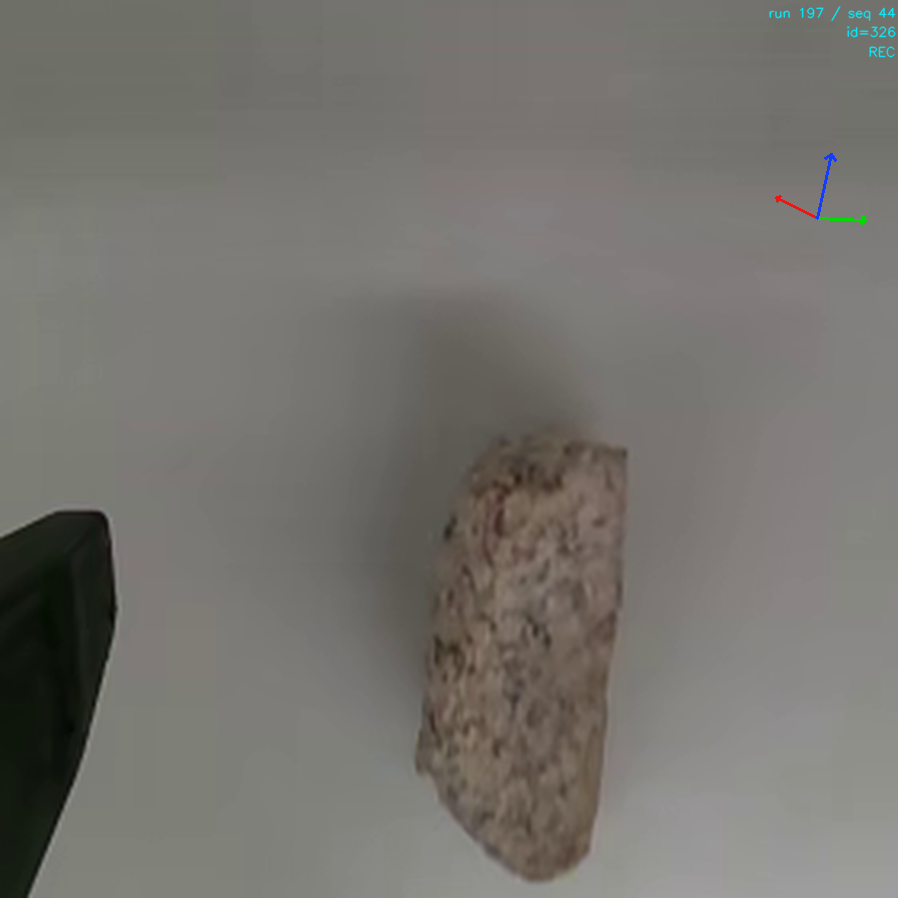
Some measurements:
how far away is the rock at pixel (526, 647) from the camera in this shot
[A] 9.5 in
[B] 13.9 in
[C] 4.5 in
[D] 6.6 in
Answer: [D] 6.6 in
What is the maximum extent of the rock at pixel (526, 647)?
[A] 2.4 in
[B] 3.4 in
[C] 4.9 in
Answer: [A] 2.4 in
